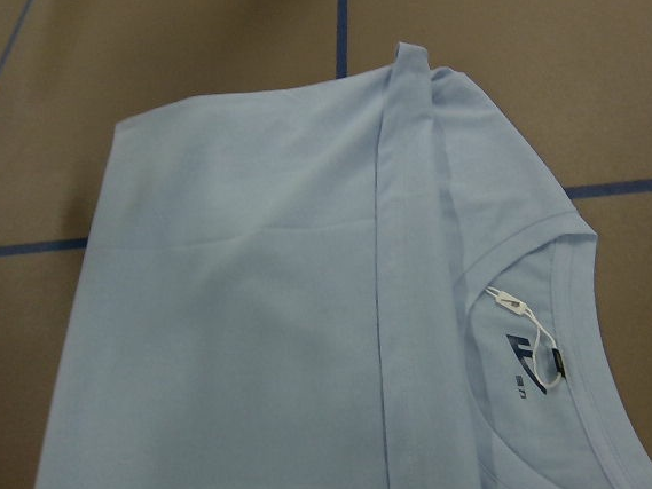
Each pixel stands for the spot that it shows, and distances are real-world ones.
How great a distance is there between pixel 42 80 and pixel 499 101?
0.470 metres

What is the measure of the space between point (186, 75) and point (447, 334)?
1.191ft

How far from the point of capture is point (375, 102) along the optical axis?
443 millimetres

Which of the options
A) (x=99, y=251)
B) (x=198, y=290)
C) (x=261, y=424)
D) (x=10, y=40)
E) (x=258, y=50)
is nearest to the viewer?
(x=261, y=424)

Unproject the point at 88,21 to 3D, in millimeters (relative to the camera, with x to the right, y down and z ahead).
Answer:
(-270, -254, 611)

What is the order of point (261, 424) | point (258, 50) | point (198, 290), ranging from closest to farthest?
point (261, 424), point (198, 290), point (258, 50)

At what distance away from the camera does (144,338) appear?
14.98 inches

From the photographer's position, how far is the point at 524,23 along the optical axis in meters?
0.451

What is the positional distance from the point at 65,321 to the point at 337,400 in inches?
8.80

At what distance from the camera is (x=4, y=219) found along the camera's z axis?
481 mm

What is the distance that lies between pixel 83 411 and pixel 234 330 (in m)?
0.116

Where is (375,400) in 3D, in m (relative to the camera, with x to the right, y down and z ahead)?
(0.030, 0.095, 0.321)

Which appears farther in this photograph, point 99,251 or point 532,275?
point 99,251

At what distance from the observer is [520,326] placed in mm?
321

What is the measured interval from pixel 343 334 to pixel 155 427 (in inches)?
5.37

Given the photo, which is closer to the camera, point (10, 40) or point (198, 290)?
point (198, 290)

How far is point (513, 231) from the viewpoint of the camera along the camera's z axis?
1.156 feet

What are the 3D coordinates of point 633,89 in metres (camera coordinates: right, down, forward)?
(0.228, -0.115, 0.390)

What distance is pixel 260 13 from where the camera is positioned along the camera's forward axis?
544mm

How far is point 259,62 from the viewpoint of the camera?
0.507 meters

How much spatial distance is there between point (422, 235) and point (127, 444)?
0.240 metres

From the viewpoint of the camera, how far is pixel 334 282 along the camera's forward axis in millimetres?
368

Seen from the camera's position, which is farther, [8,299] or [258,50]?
[258,50]
